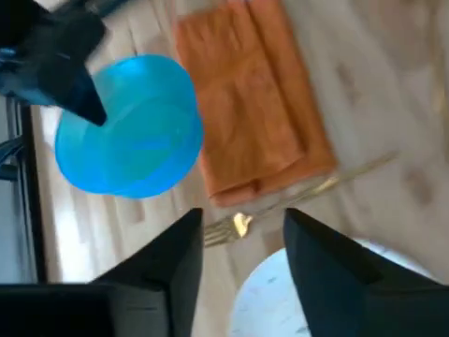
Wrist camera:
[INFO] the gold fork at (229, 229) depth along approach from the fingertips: 182 mm
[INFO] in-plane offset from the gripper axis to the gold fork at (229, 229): 3 mm to the left and 111 mm down
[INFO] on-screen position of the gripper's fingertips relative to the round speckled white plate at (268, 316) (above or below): above
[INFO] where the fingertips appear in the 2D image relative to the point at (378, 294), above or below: above
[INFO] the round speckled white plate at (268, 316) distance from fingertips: 204 mm
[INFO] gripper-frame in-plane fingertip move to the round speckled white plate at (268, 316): 32 mm to the right and 164 mm down
